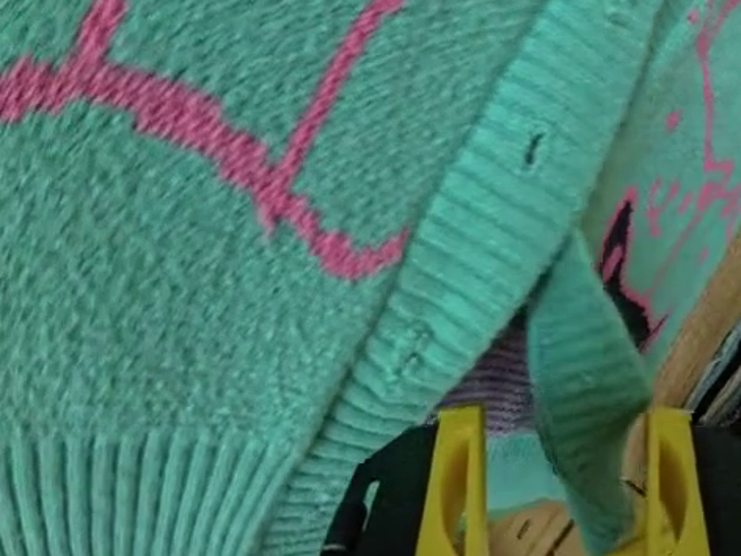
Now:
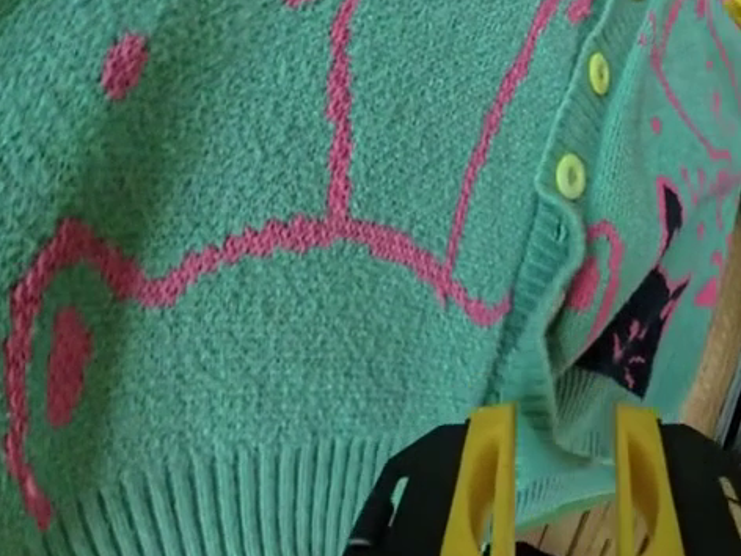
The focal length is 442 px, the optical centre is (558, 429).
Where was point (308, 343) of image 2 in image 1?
[12, 282]
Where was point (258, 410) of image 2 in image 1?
out of view
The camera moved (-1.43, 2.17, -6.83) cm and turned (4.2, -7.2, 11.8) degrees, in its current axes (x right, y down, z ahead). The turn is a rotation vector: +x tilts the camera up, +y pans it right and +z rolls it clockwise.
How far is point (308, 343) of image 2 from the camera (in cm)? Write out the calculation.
Same point in image 1: (12, 282)
Lens distortion: too large to triangulate
Depth ≈ 11.3 cm
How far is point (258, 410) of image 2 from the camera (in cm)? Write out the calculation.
Same point in image 1: out of view, so can't triangulate
Depth ≈ 10.5 cm
